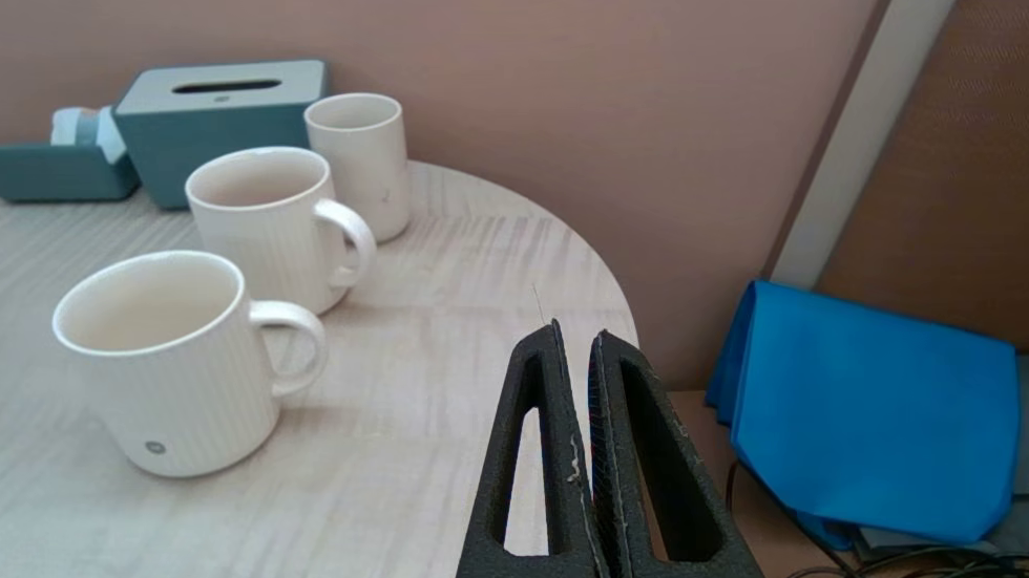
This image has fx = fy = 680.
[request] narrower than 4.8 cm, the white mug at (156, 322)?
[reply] No.
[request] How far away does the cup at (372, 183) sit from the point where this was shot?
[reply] 52.3 cm.
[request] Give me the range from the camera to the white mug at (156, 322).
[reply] 37.6 cm.
